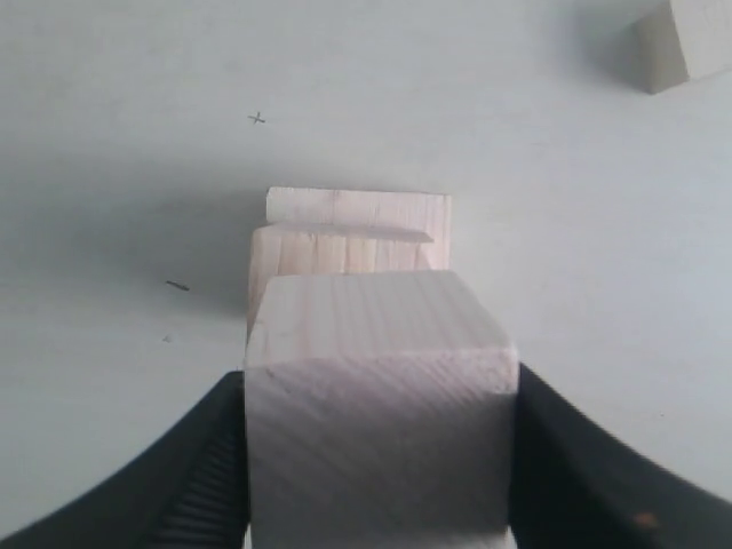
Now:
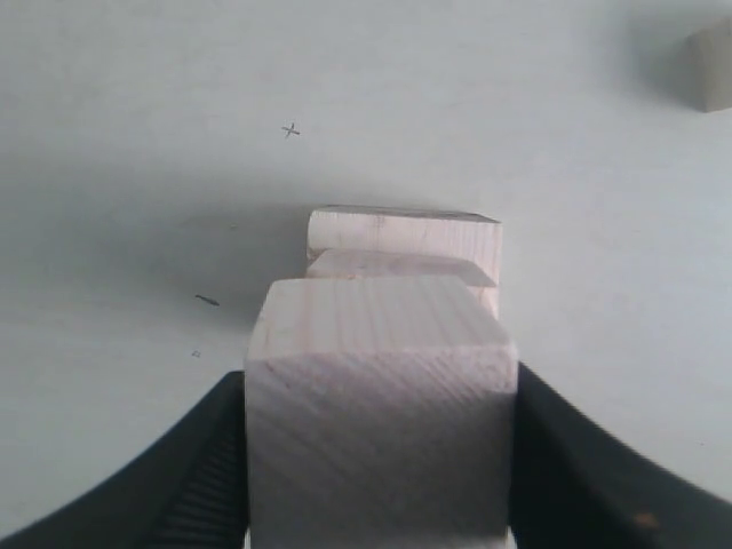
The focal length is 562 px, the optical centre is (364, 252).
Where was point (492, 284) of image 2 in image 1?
[430, 240]
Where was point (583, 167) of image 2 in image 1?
[537, 150]
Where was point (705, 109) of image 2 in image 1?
[651, 91]
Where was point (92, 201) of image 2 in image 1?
[64, 191]
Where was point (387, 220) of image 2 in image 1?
[341, 193]
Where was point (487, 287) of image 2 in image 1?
[424, 241]
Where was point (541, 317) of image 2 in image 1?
[501, 295]
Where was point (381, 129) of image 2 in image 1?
[343, 116]
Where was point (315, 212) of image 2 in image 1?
[273, 187]
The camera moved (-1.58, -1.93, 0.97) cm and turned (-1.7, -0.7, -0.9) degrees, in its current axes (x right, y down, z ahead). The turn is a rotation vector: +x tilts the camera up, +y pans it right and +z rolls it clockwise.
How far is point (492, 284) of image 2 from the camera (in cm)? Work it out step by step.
Match in image 1: (430, 240)
Lens distortion: small
Corrected for the turn = (430, 240) rotated by (1.7, 0.7, 0.9) degrees = (437, 224)
Shift in y = 224 - 284 = -60 px
Pixels from centre = 224 - 252 = -28 px
Depth = (focal length · move down - pixels from centre · move ahead) / shift = (562 · (-1.93) - (-28) · 0.97) / (-60) = (-1084.66 - (-27.16)) / (-60) = -1057.5 / (-60) = 17.6 cm
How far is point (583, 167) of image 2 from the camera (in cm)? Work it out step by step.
Match in image 1: (537, 150)
Lens distortion: small
Corrected for the turn = (537, 150) rotated by (1.7, 0.7, 0.9) degrees = (547, 135)
Shift in x = 547 - 583 = -36 px
Pixels from centre = 547 - 364 = 183 px
Depth = (focal length · move right - pixels from centre · move ahead) / shift = (562 · (-1.58) - 183 · 0.97) / (-36) = (-887.96 - 177.51) / (-36) = -1065.47 / (-36) = 29.6 cm
